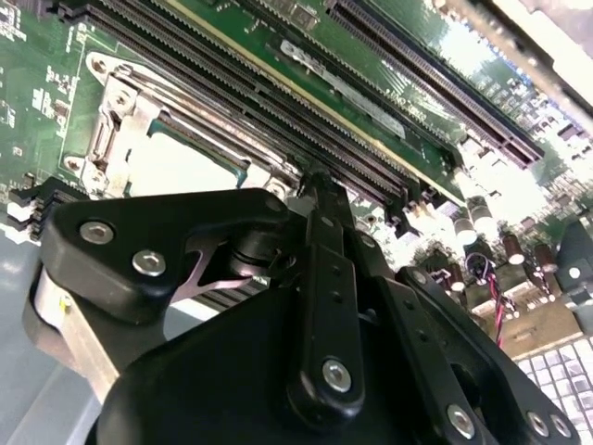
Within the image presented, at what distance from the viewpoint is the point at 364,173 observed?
152 millimetres

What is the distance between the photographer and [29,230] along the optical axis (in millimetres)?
186

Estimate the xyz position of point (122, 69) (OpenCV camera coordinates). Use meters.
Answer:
(-0.063, -0.055, 0.133)

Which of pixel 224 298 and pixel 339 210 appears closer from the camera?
pixel 339 210

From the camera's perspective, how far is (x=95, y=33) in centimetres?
12.9

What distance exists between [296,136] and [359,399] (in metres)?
0.101

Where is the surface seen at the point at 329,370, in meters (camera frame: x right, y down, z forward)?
(0.006, 0.027, 0.065)

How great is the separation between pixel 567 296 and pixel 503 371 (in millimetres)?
88

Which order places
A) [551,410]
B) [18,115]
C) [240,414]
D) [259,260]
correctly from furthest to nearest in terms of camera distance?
[18,115] > [259,260] > [551,410] > [240,414]

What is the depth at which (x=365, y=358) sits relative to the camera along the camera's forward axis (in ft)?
0.270

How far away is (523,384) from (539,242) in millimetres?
97

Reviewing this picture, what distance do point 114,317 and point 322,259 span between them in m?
0.050

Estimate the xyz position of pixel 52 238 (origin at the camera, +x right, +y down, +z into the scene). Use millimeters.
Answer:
(-47, 4, 71)

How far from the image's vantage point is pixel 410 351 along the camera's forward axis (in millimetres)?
78

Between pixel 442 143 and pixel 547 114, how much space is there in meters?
0.035

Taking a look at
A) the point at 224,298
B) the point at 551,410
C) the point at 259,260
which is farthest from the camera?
the point at 224,298

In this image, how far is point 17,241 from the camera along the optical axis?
0.612 feet

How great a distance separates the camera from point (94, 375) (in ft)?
0.228

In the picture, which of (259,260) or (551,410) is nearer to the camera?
(551,410)

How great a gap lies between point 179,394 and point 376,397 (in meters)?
0.039

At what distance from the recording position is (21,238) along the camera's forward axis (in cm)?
18.6

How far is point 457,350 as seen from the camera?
0.100 m
